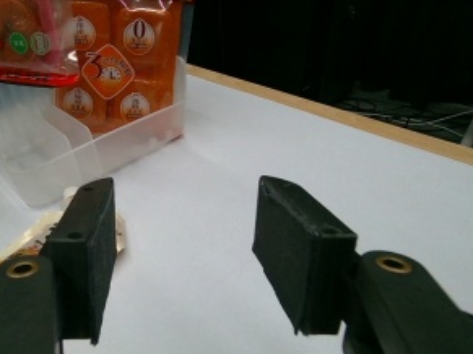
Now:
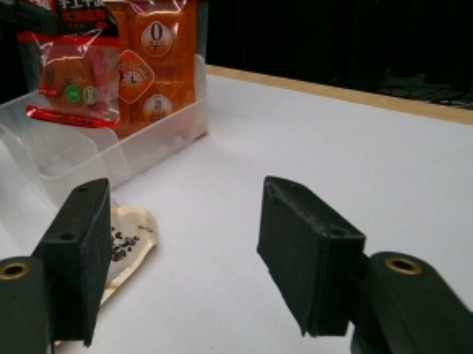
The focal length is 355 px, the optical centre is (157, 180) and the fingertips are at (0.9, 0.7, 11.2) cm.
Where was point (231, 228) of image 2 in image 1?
[202, 234]
